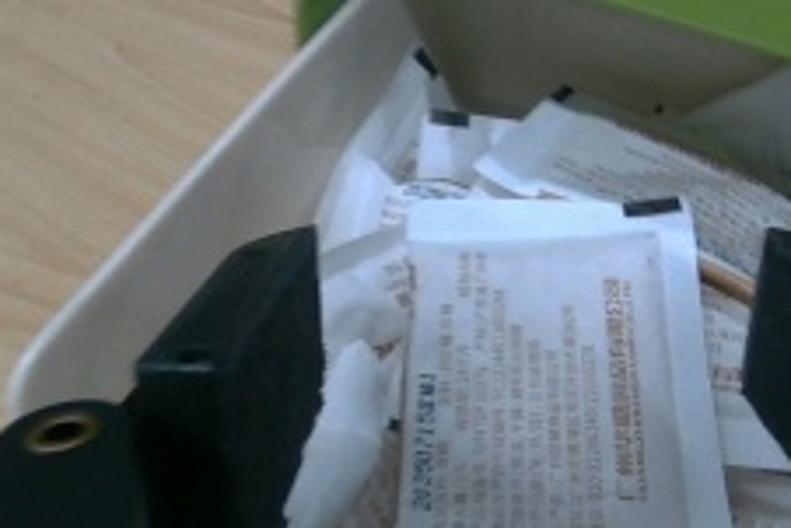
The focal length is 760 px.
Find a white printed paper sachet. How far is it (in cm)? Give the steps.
Position in the image: (561, 526)
Edge pixels: (404, 416), (712, 416)
Apparent size = 712 - 404 = 308 px
Physical size ~ 4.8 cm
Distance from the camera = focal length * physical size / apparent size = 760 * 4.8 / 308 = 11.8 cm
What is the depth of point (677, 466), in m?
0.113
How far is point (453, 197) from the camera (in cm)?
15.1
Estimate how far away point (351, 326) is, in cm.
13.4
